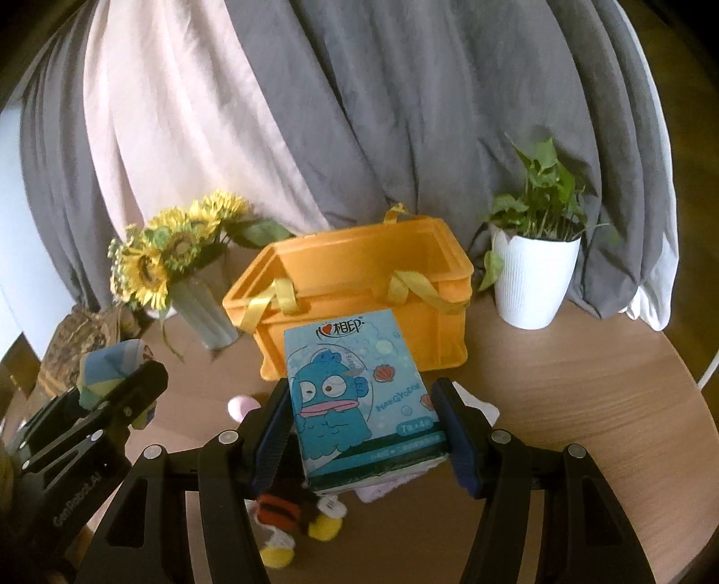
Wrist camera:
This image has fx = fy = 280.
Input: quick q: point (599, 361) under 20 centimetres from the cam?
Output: no
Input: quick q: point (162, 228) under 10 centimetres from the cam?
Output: no
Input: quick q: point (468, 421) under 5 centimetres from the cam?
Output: no
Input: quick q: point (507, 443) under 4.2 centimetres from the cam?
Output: no
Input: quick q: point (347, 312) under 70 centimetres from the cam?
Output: yes
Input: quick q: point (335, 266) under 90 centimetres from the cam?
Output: yes
